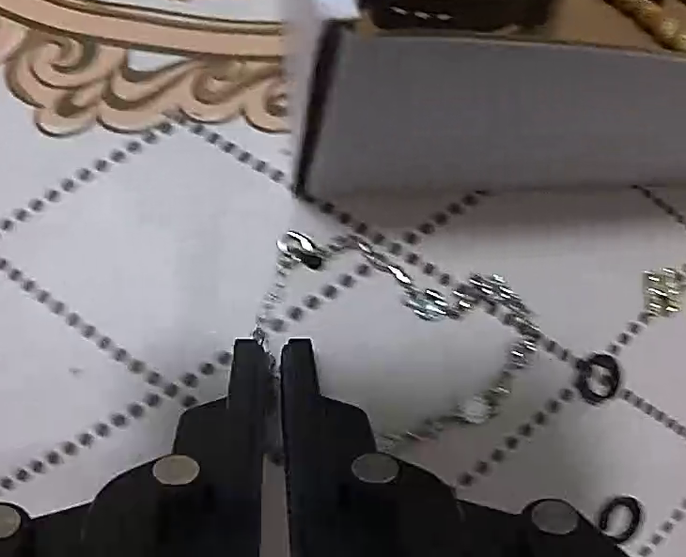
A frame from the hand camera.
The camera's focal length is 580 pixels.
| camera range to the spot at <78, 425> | 12.3 cm. |
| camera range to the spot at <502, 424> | 13.9 cm. |
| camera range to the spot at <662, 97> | 9.8 cm. |
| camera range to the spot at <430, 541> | 7.1 cm. |
